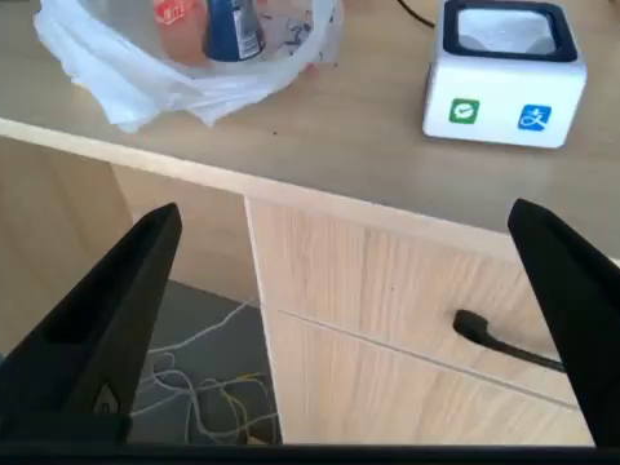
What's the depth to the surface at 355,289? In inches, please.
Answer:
Roughly 13.1 inches from the viewpoint.
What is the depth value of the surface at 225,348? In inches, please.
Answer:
The surface at 225,348 sits about 49.4 inches away.
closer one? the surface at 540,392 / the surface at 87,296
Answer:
The surface at 87,296 is the nearer one.
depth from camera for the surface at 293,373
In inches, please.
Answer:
About 19.1 inches from the camera.
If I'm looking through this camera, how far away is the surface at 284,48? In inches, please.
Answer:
17.3 inches, roughly.
